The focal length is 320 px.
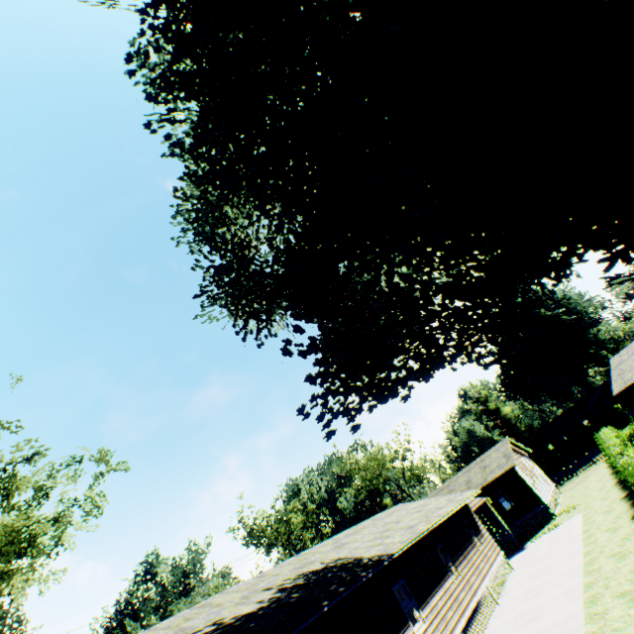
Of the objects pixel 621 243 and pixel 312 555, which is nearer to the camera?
pixel 621 243

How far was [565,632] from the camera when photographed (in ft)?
35.5

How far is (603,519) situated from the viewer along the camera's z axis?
1844cm

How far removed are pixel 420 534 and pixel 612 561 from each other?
7722mm

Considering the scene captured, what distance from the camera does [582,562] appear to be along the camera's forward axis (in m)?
15.0

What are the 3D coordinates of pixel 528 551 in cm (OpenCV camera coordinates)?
(1484, 1644, 2225)

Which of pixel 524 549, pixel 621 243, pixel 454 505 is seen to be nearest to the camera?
pixel 621 243

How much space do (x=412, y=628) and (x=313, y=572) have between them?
164 inches

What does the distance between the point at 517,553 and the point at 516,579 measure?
620 centimetres

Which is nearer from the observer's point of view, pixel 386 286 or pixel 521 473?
pixel 386 286

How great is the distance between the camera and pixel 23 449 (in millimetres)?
13844

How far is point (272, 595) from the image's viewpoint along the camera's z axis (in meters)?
11.1

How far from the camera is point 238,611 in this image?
10.5m

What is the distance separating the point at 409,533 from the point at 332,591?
21.7 ft

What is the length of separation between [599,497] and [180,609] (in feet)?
265

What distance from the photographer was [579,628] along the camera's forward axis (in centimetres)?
1054

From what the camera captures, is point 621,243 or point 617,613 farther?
point 617,613

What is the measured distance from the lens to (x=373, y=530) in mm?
18078

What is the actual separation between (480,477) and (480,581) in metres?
14.8

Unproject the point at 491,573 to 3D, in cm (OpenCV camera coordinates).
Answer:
(1007, 1476, 1827)

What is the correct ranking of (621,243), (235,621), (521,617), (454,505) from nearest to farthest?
(621,243) → (235,621) → (521,617) → (454,505)

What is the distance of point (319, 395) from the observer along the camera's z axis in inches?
495

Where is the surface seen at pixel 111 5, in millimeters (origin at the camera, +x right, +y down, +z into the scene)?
(-7254, -10995, 11188)
